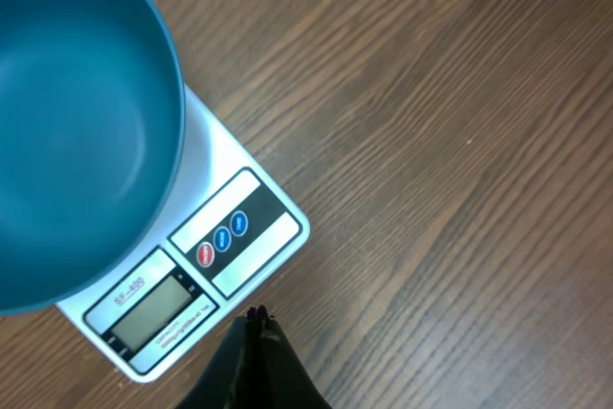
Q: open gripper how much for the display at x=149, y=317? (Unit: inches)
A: roughly 0.8 inches
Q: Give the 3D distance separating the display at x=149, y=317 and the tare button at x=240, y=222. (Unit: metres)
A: roughly 0.083 metres
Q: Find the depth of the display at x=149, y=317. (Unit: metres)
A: roughly 0.232 metres
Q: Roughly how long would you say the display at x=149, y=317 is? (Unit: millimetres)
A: roughly 51 millimetres
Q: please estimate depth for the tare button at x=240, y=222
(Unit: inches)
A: roughly 9.2 inches
